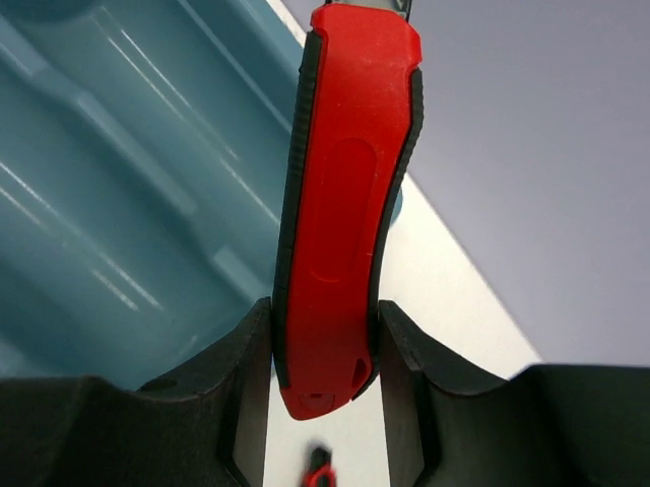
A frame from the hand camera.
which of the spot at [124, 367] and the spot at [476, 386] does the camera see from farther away The spot at [124, 367]
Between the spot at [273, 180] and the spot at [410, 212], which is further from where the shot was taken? The spot at [410, 212]
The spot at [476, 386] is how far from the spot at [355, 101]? 70 mm
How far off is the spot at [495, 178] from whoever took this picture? 374 mm
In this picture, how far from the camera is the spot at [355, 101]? 100 mm
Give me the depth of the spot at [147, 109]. 292 mm
